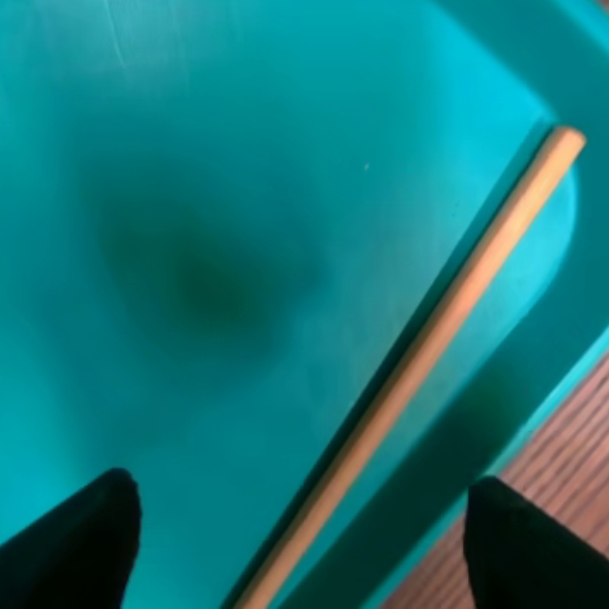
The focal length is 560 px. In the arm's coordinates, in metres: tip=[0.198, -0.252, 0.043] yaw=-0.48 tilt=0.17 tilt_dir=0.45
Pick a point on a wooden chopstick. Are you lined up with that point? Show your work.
Wooden chopstick: pixel (561, 148)
Spot straight below the gripper: (281, 371)
Gap right in the image: about 0.066 m
Gap up in the image: about 0.056 m
Image right, in the arm's axes = (cos(yaw), sin(yaw)) = (cos(-0.48), sin(-0.48)) = (0.887, -0.462)
Image up, in the arm's axes = (-sin(yaw), cos(yaw)) = (0.462, 0.887)
Move = gap right * image right + gap up * image up = 0.066 * (0.887, -0.462) + 0.056 * (0.462, 0.887) = (0.084, 0.019) m
New position = tip + move = (0.198, -0.252) + (0.084, 0.019) = (0.282, -0.233) m
Length of the move = sqrt(0.084^2 + 0.019^2) = 0.086 m
Lined up (within 0.02 m)? 0.086 >= 0.02, so no
